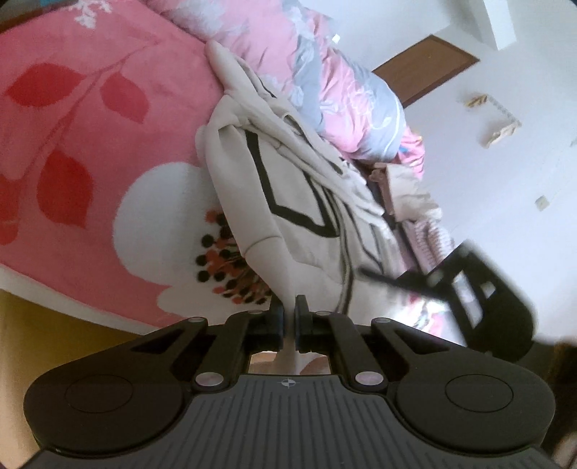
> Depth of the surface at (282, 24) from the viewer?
43.8cm
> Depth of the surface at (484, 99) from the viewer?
156.6cm
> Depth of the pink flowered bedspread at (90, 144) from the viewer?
12.7cm
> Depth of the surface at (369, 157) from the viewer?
87.3cm
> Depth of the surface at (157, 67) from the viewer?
20.3cm
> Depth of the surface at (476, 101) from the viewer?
160.7cm
